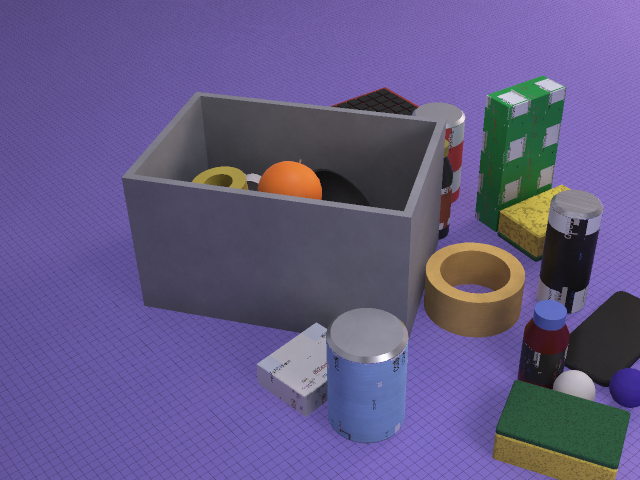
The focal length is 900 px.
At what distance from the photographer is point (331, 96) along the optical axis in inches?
56.28

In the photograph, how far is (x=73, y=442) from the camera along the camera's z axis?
854 millimetres

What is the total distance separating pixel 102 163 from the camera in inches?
50.23

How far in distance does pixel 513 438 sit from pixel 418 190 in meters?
0.25

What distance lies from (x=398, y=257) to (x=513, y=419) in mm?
187

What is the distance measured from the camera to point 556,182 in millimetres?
1208

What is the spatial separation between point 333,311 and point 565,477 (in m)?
0.28

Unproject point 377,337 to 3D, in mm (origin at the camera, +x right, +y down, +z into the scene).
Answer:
(51, 87, 801)

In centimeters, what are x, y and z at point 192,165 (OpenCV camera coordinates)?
(-15.2, -8.9, 107.2)

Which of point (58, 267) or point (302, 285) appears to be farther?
point (58, 267)

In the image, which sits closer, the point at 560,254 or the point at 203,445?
the point at 203,445

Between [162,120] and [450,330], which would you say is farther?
[162,120]

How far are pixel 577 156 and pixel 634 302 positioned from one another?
1.083 ft

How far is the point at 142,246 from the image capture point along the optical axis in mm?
965

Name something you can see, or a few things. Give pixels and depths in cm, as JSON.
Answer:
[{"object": "sponge", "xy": [560, 434], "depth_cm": 79.5}, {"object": "phone", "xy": [607, 339], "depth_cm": 94.2}]

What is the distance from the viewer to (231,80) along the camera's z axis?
1.49 metres

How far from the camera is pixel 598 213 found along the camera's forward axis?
914 millimetres

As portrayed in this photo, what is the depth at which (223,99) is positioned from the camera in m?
1.06
